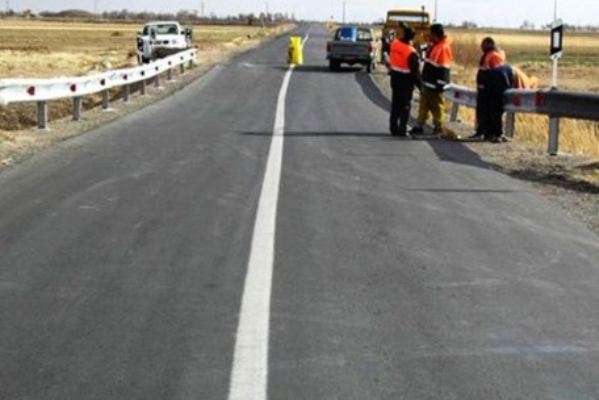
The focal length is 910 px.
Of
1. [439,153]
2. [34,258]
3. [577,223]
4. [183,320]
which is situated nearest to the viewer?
[183,320]

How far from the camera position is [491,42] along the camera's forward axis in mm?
16406

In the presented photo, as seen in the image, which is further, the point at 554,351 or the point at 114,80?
the point at 114,80

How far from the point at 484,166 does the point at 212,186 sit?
4.24 metres

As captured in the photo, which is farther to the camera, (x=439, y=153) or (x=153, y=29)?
(x=153, y=29)

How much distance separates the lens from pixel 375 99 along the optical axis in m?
24.8

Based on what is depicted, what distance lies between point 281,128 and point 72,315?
434 inches

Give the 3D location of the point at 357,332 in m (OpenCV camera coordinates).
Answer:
(0.34, 0.78, 5.42)

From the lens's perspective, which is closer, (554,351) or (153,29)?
(554,351)

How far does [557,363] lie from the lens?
196 inches

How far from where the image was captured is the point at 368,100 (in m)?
24.2

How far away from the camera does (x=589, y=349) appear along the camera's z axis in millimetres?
5231

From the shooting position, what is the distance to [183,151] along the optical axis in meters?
13.0

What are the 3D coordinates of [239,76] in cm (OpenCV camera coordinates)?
(-206, -423, 3117)

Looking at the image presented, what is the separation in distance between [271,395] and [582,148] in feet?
42.8

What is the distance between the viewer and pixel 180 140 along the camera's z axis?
566 inches

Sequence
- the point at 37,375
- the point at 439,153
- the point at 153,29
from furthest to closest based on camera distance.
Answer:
the point at 153,29, the point at 439,153, the point at 37,375

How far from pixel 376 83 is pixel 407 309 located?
84.8 feet

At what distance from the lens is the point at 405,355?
5.05 meters

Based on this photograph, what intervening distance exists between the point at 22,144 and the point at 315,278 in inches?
338

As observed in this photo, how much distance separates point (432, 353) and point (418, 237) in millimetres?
2876

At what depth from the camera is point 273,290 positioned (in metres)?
6.18

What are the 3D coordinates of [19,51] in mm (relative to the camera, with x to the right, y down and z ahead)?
(-17675, -9314, 56479)
